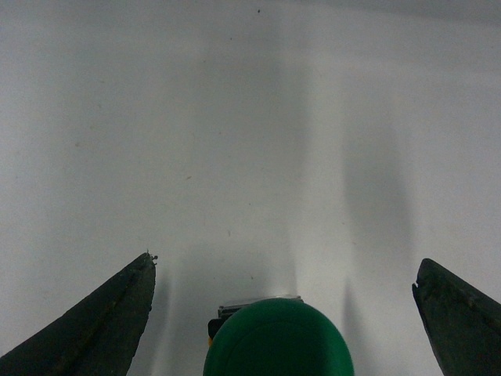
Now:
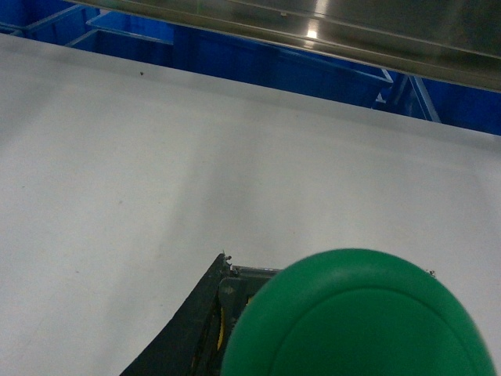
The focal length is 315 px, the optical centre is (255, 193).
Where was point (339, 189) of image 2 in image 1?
[339, 170]
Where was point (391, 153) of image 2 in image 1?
[436, 75]
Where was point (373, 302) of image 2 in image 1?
on the gripper
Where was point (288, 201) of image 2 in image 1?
[244, 210]
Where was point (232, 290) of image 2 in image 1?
on the gripper
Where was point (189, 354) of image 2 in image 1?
on the gripper
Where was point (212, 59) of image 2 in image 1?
out of view
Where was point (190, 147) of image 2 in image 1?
[53, 115]
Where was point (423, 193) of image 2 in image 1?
[489, 154]
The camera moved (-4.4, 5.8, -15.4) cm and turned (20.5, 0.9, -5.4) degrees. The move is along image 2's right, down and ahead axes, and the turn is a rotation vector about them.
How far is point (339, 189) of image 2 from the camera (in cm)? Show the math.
In image 1: (339, 170)
Lens distortion: small
Corrected for the turn = (339, 170) rotated by (-20.5, -0.9, 5.4) degrees = (334, 293)
Shift in y = 293 - 189 = 104 px
Pixels from centre = 293 - 193 = 100 px
Depth = (focal length * move down - pixels from centre * move ahead) / shift = (315 * 5.8 - 100 * (-15.4)) / 104 = (1827 - (-1540)) / 104 = 3367 / 104 = 32.4 cm
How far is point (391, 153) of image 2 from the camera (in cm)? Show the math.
In image 1: (436, 75)
Lens distortion: small
Corrected for the turn = (436, 75) rotated by (-20.5, -0.9, 5.4) degrees = (424, 209)
Shift in y = 209 - 153 = 56 px
Pixels from centre = 209 - 193 = 16 px
Depth = (focal length * move down - pixels from centre * move ahead) / shift = (315 * 5.8 - 16 * (-15.4)) / 56 = (1827 - (-246.4)) / 56 = 2073.4 / 56 = 37.0 cm
